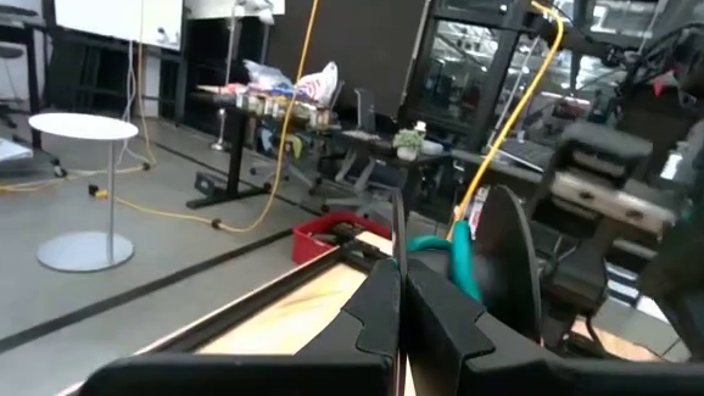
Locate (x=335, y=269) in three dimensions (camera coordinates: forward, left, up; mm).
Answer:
(709, 30, -130)

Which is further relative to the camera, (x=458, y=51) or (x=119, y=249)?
(x=458, y=51)

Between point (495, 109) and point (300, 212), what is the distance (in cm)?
222.8

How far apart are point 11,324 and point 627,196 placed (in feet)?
6.377

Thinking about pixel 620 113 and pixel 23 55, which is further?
pixel 23 55

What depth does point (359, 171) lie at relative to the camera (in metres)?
3.080

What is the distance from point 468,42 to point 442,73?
31.8cm

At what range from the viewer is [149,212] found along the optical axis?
2571 millimetres

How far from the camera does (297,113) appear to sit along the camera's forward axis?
225.1 cm

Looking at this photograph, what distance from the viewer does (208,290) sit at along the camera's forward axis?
1901 millimetres

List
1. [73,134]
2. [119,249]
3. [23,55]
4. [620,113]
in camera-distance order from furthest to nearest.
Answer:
[23,55] > [119,249] > [73,134] > [620,113]

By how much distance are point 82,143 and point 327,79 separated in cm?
225.0

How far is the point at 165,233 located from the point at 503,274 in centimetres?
253.4

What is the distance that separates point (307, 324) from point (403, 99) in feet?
10.305

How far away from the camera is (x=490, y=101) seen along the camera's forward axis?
3.539 feet

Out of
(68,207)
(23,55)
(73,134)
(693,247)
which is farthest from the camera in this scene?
(23,55)

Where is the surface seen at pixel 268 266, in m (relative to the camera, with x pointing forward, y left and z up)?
(2.249, 0.477, -0.391)

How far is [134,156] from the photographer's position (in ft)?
11.509

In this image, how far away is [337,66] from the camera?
3623 millimetres

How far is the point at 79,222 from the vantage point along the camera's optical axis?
2252mm

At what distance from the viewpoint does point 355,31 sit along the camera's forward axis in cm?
353.2

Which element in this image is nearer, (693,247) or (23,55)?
(693,247)

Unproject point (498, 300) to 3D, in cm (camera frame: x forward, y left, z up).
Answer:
(10.6, -4.0, -2.8)
